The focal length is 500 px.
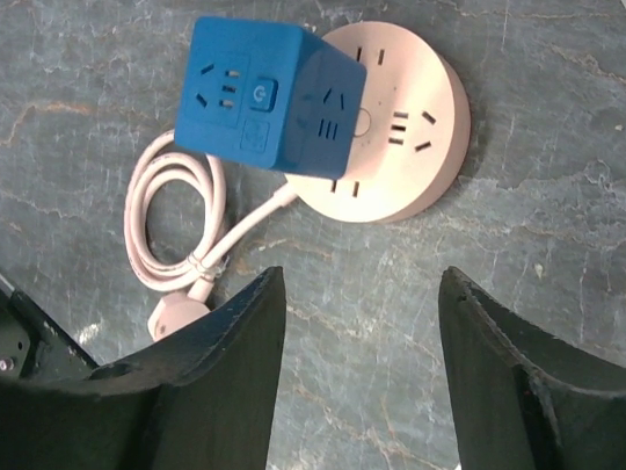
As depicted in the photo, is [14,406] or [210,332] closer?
[14,406]

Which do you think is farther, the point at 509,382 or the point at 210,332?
the point at 210,332

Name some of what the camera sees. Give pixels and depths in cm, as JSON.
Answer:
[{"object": "blue cube", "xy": [268, 96], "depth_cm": 20.1}, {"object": "socket", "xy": [406, 165], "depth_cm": 23.5}]

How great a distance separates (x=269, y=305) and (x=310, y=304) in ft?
0.59

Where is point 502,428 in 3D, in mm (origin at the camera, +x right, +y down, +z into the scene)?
(29, 30, 76)

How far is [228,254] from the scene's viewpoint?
33.1 centimetres

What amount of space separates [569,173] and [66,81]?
1.244ft

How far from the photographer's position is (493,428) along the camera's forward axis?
81 mm

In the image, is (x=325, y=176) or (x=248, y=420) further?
(x=325, y=176)

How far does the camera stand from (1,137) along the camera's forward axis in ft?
1.51

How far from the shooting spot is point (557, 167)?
226 mm

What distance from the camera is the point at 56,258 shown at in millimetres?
426

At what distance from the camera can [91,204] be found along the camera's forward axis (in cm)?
40.2

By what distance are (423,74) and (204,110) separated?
10.1 centimetres

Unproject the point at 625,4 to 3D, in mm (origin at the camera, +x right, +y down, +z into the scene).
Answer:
(136, -101, 201)

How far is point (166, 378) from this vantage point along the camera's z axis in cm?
7.4

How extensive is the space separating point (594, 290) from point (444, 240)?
7.5cm

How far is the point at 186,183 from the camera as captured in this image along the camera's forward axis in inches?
13.79
